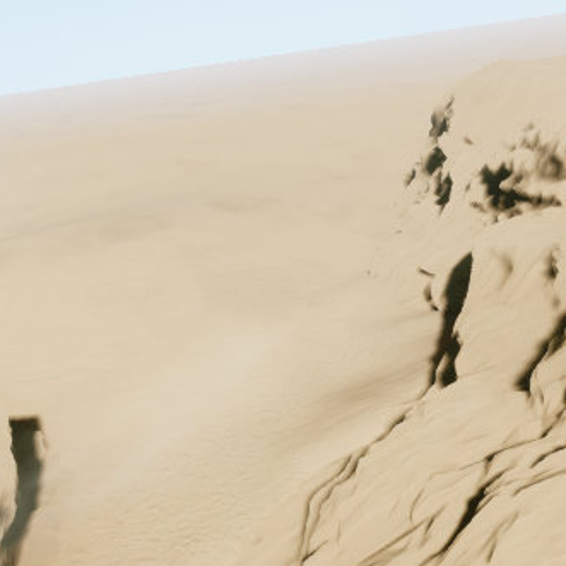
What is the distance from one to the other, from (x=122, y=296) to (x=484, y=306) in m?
25.9

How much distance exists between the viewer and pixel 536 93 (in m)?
54.3

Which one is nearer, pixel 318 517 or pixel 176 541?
pixel 318 517

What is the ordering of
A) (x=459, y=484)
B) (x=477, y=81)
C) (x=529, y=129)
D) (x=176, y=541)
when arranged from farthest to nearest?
(x=477, y=81) > (x=529, y=129) > (x=176, y=541) > (x=459, y=484)

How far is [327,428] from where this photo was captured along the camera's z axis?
30036mm

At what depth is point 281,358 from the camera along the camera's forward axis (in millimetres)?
38142

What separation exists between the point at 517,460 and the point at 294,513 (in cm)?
1135

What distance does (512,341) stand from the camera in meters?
25.0

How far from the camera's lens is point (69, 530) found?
2731 cm

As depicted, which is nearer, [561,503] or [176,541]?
[561,503]

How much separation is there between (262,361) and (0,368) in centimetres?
1680

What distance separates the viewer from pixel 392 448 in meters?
21.7

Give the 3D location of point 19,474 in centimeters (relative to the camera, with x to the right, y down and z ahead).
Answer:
(-1352, 967, 2858)

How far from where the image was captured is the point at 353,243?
5546 centimetres

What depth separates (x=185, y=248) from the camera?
49509 millimetres

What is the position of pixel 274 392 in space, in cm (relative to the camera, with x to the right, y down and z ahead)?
(-59, 671, 3515)

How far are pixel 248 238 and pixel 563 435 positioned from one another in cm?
3872

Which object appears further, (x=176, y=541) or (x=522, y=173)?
(x=522, y=173)

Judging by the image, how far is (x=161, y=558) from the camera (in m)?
25.6

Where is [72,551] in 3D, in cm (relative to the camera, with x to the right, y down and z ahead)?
(-990, 1244, 2659)

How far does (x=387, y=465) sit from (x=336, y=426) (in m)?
8.83

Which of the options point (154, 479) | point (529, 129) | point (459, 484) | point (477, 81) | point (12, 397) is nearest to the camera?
point (459, 484)

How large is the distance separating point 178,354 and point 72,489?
35.3 feet
